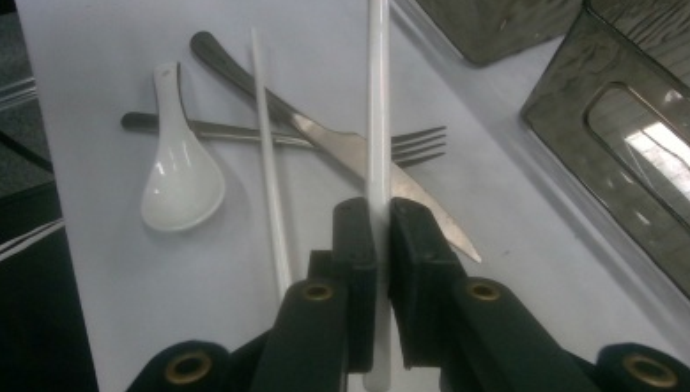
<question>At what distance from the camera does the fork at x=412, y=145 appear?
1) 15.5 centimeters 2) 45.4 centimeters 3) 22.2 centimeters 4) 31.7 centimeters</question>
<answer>3</answer>
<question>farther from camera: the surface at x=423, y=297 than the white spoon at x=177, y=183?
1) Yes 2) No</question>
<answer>2</answer>
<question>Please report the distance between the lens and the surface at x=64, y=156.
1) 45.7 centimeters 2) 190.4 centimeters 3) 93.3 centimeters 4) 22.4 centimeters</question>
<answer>4</answer>
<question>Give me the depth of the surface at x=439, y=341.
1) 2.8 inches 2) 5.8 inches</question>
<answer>1</answer>
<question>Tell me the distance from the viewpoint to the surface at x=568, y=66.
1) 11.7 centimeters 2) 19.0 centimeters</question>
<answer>2</answer>
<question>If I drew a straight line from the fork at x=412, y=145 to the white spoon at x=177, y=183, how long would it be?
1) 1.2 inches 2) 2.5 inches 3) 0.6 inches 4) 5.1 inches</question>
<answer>4</answer>
